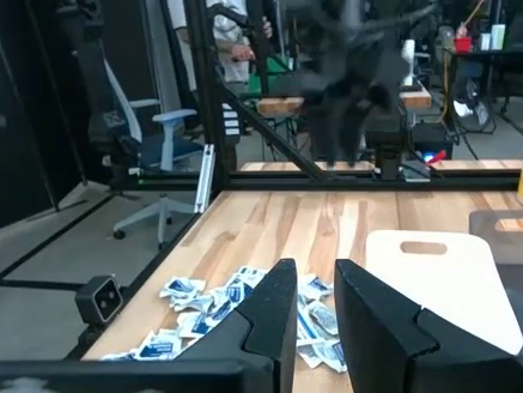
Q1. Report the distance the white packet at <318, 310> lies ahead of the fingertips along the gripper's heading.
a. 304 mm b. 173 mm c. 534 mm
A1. a

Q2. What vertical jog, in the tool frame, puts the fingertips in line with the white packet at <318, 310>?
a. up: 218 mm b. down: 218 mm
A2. b

